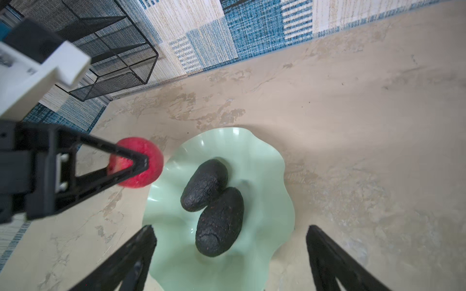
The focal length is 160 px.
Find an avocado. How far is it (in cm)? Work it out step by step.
Location: (220, 219)
Opposite edges: (202, 212), (240, 231)
Span in the image = √((240 − 202)² + (231 − 212)²) = 42 px
Real span ≈ 5.5 cm
Depth = focal length × real span / span in the image = 160 × 5.5 / 42 = 21.0 cm
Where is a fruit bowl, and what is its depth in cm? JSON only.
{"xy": [182, 269], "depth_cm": 21.5}
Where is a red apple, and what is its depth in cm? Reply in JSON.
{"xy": [139, 144], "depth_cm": 18.9}
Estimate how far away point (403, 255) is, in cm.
17.8
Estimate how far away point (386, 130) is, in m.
0.246
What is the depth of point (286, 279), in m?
0.204
